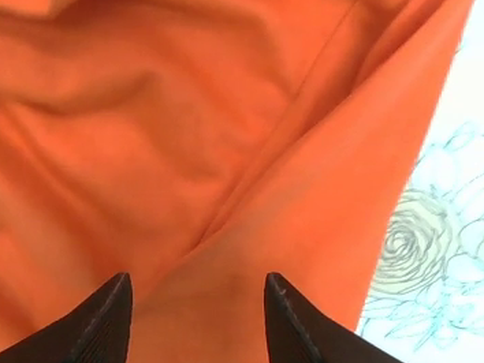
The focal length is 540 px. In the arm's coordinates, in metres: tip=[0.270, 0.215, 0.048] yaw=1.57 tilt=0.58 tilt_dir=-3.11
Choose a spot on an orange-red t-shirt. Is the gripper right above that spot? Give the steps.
Orange-red t-shirt: at (38, 89)
Where the gripper would land: (199, 260)
Offset right in the picture ~ -0.044 m
Offset up in the picture ~ 0.053 m
Picture right, in the arm's axes = (cos(yaw), sin(yaw)) = (cos(1.57), sin(1.57)) = (0.001, 1.000)
Picture up, in the arm's axes = (-sin(yaw), cos(yaw)) = (-1.000, 0.001)
Move = offset right * picture right + offset up * picture up = -0.044 * (0.001, 1.000) + 0.053 * (-1.000, 0.001) = (-0.053, -0.044) m
Target = tip + move = (0.270, 0.215) + (-0.053, -0.044) = (0.217, 0.171) m
Length of the move = sqrt((-0.053)**2 + (-0.044)**2) = 0.069 m
Lined up (within 0.02 m)? 0.069 >= 0.02, so no
